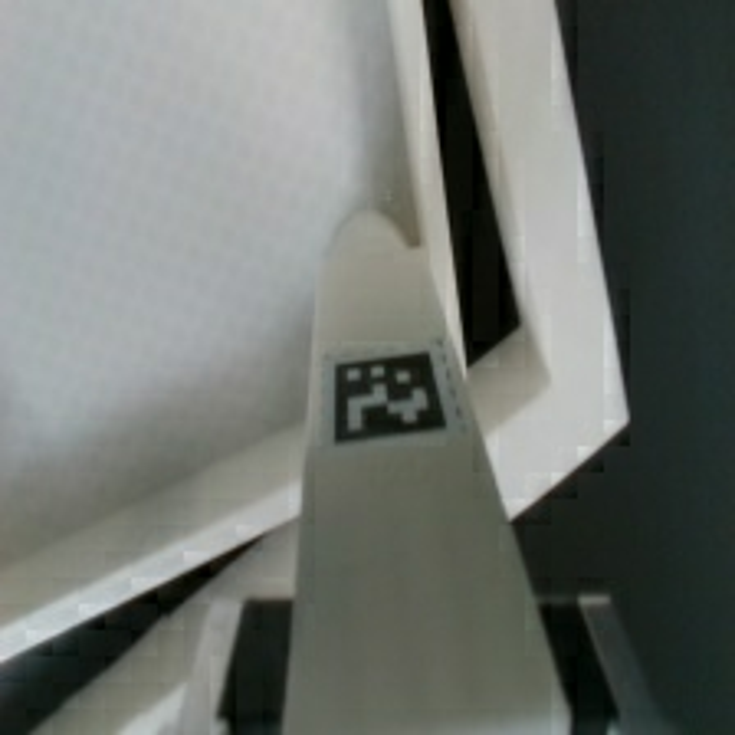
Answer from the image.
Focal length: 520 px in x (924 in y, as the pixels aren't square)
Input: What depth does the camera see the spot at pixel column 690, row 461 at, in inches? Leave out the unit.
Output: 8.0
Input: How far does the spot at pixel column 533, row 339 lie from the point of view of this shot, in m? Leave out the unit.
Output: 0.161
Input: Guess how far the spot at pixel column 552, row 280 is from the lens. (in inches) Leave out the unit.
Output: 6.1
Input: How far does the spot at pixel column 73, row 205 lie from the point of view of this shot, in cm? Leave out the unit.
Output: 16.5
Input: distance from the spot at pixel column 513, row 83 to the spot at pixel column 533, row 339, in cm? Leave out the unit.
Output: 4.5
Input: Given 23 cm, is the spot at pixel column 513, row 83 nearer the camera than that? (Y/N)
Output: Y.
